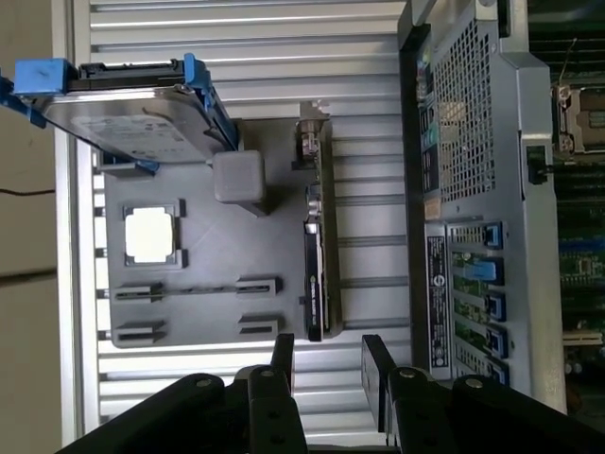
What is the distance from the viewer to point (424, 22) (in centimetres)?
29.9

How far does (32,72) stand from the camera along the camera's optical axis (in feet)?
0.652

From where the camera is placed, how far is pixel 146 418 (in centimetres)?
8.8

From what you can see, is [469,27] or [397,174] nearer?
[469,27]

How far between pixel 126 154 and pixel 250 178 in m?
0.157

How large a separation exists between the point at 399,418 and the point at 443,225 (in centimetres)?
27.6

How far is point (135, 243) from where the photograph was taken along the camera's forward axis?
0.335 m

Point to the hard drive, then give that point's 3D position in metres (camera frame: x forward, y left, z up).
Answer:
(131, 113), at (0.228, 0.105, 0.072)

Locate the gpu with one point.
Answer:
(318, 270)

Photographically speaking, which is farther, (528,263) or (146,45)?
(146,45)

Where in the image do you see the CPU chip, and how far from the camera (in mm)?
(151, 235), 336 mm

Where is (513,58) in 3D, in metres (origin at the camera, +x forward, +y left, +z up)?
(0.197, -0.112, 0.092)

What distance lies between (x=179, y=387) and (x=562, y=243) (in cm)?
35.8

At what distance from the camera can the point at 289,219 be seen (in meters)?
0.352

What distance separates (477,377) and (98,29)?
431 mm

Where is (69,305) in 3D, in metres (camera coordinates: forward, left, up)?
(0.355, 0.224, -0.071)

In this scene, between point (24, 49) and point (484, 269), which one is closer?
point (484, 269)

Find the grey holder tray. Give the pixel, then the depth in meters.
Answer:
(209, 284), 0.350 meters

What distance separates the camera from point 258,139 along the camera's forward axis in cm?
35.3

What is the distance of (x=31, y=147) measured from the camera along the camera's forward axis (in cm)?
121.5

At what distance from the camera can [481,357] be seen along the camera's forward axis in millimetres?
273
